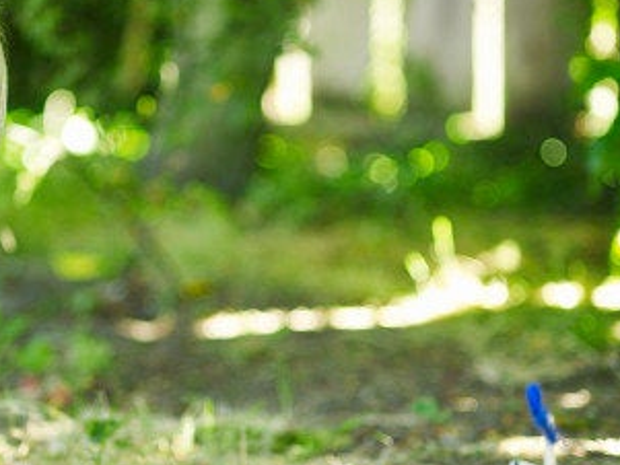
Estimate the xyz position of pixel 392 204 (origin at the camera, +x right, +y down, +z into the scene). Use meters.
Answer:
(0.37, -0.13, 6.62)

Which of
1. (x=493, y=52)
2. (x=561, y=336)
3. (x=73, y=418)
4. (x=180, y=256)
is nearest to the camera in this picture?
(x=73, y=418)

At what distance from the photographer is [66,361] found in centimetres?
414

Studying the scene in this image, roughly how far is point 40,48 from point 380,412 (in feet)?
6.15

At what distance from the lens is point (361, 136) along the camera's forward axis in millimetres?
8362

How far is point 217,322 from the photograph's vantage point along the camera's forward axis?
4753 mm

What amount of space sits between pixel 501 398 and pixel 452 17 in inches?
206

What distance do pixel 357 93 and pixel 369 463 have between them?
26.4 ft

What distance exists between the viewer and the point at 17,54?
5080mm

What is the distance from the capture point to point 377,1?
13.9 meters

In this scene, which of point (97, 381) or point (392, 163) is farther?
point (392, 163)

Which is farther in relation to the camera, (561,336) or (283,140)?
(283,140)

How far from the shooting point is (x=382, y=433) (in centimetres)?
336

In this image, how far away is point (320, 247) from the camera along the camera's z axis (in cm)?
602

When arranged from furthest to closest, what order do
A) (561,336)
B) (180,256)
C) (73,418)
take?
(180,256), (561,336), (73,418)

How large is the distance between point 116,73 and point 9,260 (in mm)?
1120

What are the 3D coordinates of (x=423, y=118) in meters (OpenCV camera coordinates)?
(0.63, -0.64, 8.14)

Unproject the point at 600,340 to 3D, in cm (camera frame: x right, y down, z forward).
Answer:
(84, 31, 425)

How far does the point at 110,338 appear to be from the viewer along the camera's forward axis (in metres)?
4.50

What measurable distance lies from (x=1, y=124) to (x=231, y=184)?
4.64 m

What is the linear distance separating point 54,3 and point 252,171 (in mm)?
2320

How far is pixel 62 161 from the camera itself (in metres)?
4.68

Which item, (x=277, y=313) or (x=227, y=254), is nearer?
(x=277, y=313)
